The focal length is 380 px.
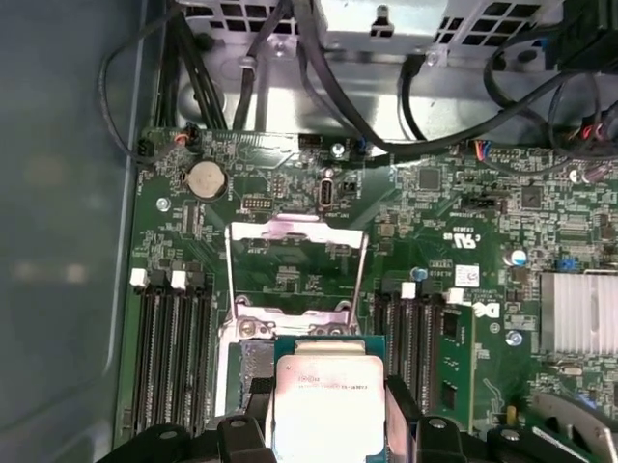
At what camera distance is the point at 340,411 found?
147 millimetres

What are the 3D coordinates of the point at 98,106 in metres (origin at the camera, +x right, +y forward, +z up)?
(-0.096, 0.175, 0.059)

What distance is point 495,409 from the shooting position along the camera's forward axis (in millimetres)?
203

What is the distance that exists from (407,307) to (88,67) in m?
0.189

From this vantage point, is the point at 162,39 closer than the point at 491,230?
No

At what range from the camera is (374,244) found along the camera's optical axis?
0.210 m

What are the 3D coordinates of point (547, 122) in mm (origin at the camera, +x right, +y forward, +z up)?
(135, 214, 64)

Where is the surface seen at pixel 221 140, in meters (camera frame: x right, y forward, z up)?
(-0.048, 0.215, 0.053)

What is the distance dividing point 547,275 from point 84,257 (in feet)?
0.760

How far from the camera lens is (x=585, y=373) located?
0.672ft

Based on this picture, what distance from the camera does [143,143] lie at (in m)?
0.207

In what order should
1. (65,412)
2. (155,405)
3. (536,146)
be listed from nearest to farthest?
(65,412), (155,405), (536,146)

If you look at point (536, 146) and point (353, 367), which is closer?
point (353, 367)

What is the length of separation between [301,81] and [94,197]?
0.438 ft

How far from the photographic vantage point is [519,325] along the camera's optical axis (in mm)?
207

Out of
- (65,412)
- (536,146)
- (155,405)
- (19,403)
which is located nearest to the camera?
(19,403)

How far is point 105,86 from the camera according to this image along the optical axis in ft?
0.587

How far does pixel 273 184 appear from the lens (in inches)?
8.38

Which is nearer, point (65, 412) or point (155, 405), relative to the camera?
point (65, 412)

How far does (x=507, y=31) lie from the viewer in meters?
0.211

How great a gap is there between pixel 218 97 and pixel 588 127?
213 mm

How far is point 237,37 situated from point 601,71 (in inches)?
7.54

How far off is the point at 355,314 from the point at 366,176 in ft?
0.251
